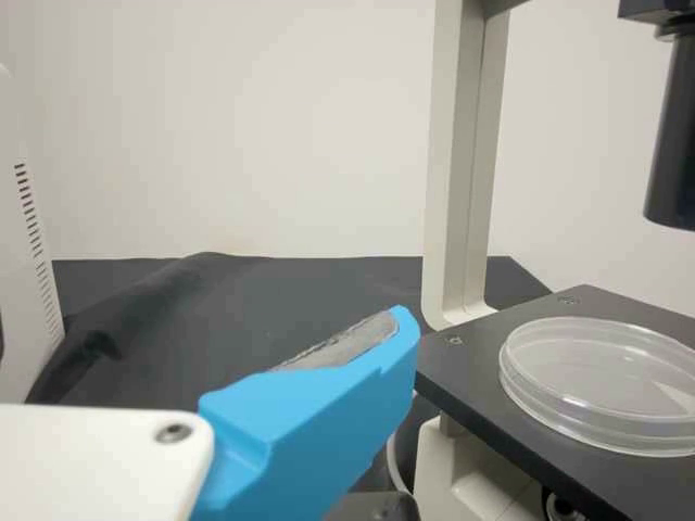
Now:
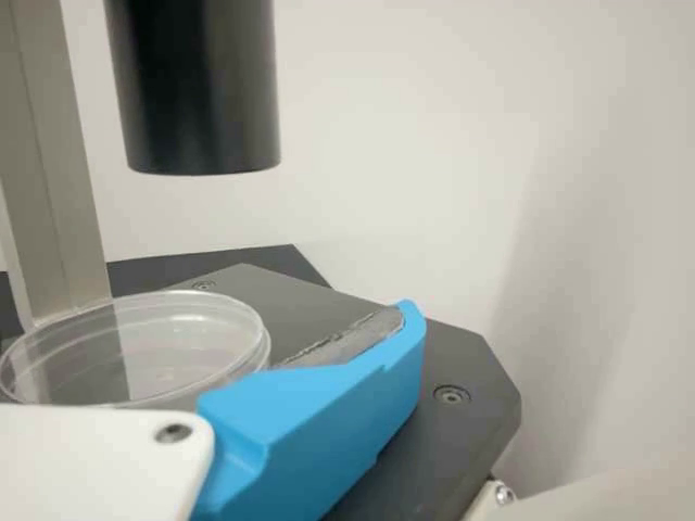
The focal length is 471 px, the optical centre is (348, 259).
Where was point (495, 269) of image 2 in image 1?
out of view
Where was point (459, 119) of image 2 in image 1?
out of view
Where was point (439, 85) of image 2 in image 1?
out of view
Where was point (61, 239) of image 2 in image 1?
[463, 287]
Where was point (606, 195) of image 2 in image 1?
out of view
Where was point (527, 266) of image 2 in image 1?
out of view
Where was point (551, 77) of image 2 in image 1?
out of view
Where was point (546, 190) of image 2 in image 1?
out of view
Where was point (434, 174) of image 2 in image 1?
out of view
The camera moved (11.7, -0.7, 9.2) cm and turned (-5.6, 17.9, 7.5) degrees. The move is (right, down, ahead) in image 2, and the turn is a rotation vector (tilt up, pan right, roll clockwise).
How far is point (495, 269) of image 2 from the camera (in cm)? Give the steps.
Match in image 1: out of view, so can't triangulate
Depth ≈ 37.7 cm
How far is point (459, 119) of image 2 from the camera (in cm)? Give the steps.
Match in image 1: out of view, so can't triangulate
Depth ≈ 41.8 cm
